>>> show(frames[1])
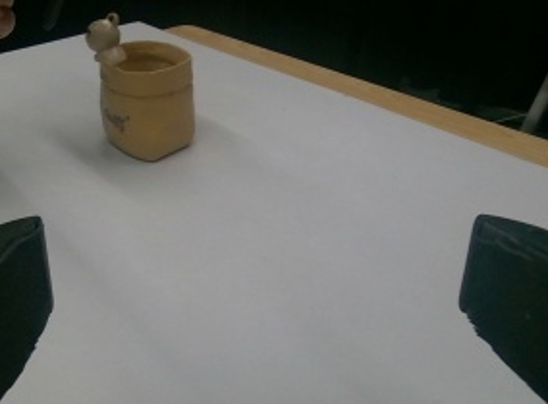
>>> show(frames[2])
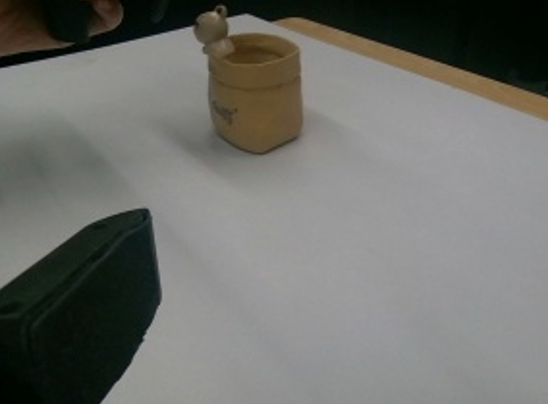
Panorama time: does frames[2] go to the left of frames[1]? Yes.
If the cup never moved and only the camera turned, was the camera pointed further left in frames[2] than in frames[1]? Yes.
